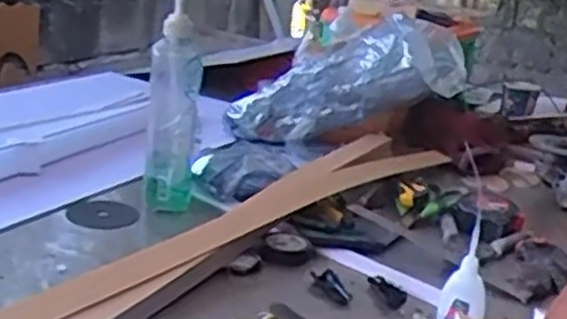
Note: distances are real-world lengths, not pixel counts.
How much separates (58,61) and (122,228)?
1788 mm

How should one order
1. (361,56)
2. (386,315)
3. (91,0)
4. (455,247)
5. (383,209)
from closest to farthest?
(386,315) → (455,247) → (383,209) → (361,56) → (91,0)

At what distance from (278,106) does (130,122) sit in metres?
0.249

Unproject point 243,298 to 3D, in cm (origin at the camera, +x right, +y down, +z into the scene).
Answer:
(-4.3, 14.9, 86.2)

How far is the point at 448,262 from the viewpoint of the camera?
0.981m

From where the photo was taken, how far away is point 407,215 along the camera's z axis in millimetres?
1109

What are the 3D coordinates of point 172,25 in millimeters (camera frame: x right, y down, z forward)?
(-137, -165, 993)

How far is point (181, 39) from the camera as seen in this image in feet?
3.335

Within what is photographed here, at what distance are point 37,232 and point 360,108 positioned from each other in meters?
0.624

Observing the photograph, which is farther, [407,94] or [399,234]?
[407,94]

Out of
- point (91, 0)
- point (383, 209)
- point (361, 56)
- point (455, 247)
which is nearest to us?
point (455, 247)

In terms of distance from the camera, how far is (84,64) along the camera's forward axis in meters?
2.752

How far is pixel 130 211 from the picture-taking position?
100.6cm

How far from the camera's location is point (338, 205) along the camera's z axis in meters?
1.072

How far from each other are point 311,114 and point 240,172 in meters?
0.289

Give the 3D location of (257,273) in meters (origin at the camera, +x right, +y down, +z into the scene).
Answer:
(-0.029, 0.128, 0.904)

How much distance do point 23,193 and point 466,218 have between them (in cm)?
59.5

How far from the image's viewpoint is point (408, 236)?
1055 millimetres

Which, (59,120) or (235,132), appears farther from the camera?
(235,132)

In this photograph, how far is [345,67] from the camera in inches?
51.92

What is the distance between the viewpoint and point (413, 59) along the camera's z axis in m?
1.283

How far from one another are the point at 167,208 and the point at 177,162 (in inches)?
2.88
